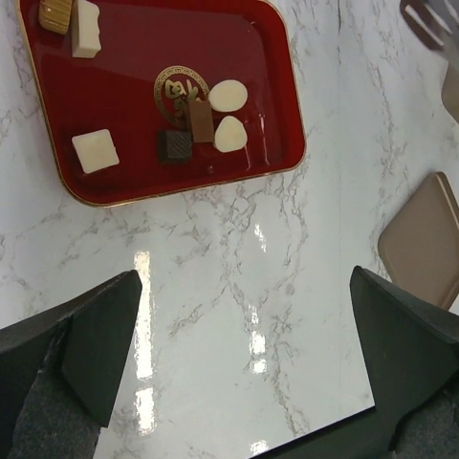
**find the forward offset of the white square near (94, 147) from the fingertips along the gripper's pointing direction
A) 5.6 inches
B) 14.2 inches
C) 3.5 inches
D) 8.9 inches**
A

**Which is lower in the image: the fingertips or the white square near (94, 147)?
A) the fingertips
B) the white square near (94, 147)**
A

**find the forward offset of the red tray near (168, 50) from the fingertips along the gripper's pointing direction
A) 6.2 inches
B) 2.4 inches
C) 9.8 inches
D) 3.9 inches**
C

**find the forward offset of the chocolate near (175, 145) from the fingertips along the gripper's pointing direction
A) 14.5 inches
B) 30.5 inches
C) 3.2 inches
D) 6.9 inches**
D

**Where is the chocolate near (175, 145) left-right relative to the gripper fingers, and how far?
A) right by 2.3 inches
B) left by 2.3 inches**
B

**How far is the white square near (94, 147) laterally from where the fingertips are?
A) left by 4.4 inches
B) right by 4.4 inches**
A

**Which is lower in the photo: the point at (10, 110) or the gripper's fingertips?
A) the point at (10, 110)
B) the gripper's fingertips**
B

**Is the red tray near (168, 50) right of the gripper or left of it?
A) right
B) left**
B

